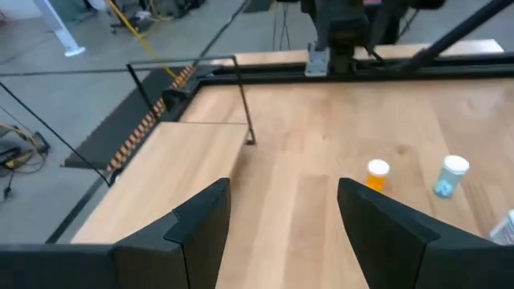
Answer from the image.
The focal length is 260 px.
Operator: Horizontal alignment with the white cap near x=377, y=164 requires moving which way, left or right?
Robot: Pretty sure it's right.
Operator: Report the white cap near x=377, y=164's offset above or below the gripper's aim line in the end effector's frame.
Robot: Shift 85 millimetres down.
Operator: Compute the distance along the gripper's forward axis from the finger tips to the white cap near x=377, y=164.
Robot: Approximately 222 millimetres.
